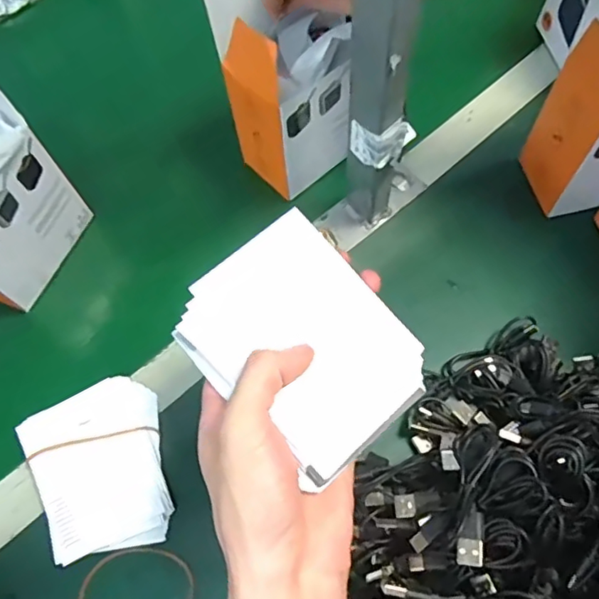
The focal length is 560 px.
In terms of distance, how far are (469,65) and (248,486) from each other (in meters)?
0.68

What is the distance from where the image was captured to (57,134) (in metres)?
0.71

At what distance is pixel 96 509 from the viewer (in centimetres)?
37.0

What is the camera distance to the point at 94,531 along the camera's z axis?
36.5 cm

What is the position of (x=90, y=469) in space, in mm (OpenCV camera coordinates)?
(-141, 114, 380)

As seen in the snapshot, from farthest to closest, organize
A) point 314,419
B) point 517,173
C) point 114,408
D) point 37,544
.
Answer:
point 517,173 > point 114,408 > point 37,544 > point 314,419

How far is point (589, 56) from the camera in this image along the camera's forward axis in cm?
35.6

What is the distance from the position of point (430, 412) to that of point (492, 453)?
0.07m

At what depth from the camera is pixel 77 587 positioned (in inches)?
14.00

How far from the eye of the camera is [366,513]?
34.8 centimetres

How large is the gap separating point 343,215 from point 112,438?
0.24 meters

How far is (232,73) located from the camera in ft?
1.31

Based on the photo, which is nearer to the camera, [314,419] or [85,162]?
[314,419]

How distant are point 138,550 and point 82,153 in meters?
0.55

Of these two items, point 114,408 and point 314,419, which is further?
point 114,408

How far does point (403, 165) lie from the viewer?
18.97 inches

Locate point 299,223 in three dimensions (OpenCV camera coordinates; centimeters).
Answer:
(0.0, -4.0, 30.1)

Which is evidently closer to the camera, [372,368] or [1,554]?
[372,368]

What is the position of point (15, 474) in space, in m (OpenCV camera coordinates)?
(-0.199, 0.123, 0.395)

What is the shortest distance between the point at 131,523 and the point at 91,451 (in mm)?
56

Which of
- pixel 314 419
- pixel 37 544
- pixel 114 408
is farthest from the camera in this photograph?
pixel 114 408

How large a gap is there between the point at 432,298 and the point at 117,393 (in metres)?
0.25

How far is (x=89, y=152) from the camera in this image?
0.76 meters
